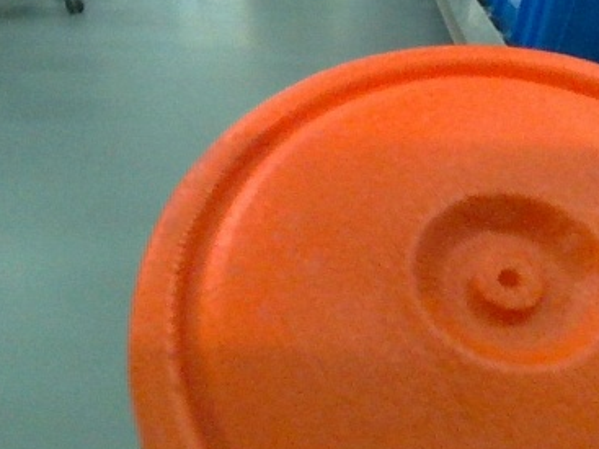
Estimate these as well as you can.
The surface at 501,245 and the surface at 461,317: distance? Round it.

1 cm.

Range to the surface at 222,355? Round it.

7 cm.

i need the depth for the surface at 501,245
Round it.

7 cm.

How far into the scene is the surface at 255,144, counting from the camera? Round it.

8 cm.

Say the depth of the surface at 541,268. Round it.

7 cm.

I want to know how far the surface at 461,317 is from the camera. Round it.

7 cm.

